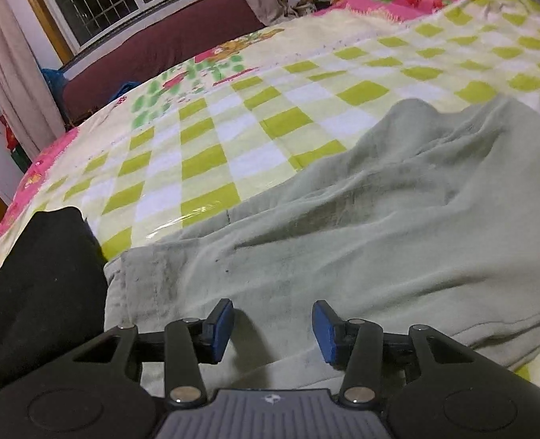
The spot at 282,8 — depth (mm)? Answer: I'd estimate 1666 mm.
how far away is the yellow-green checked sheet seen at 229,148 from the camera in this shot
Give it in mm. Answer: The camera is 340 mm from the yellow-green checked sheet seen at 229,148.
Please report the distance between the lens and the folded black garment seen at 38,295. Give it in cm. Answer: Estimated at 19.7 cm.
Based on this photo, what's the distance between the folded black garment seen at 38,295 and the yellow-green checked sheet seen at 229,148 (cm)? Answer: They're about 26.0 cm apart.
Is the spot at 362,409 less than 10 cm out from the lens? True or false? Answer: True.
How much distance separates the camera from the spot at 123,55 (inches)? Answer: Estimated at 64.9 in.
